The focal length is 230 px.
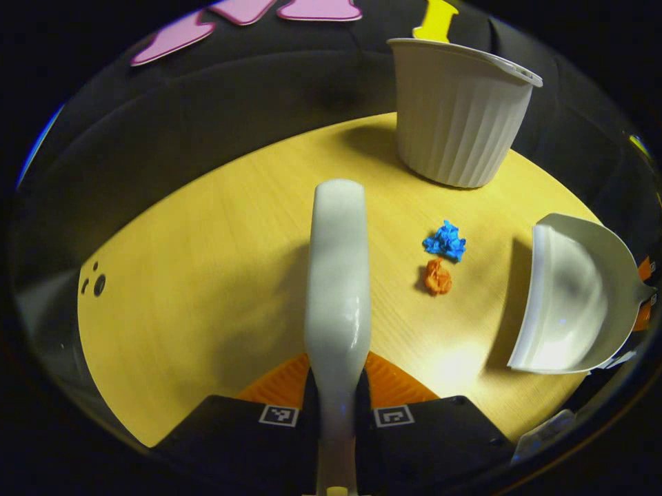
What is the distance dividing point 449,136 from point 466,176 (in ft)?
0.25

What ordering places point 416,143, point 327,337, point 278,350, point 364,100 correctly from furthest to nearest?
point 364,100 → point 416,143 → point 278,350 → point 327,337

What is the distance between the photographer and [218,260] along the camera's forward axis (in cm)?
23.0

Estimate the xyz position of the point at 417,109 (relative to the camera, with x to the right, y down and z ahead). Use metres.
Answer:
(0.103, -0.191, 0.203)

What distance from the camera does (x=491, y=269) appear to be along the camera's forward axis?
0.21 m

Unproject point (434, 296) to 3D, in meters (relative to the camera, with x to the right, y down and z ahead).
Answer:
(0.103, 0.054, 0.197)

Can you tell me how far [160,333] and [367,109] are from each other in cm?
55.8

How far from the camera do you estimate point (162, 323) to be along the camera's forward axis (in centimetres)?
19.0

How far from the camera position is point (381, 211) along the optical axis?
0.835 feet

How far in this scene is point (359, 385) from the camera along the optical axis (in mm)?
91

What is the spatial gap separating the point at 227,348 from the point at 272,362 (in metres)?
0.05

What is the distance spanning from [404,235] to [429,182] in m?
0.12

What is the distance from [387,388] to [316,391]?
36 mm

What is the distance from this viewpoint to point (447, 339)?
172mm

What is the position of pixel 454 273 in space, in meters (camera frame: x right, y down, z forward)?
(0.131, 0.031, 0.208)

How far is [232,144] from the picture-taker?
31.1 centimetres

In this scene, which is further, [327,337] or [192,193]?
[192,193]

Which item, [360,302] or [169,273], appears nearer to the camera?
[360,302]

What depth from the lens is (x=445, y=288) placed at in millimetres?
193

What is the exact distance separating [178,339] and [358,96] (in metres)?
0.53

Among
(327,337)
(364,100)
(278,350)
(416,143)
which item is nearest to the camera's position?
(327,337)

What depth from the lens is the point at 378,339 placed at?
0.18 meters

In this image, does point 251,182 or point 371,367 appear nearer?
point 371,367
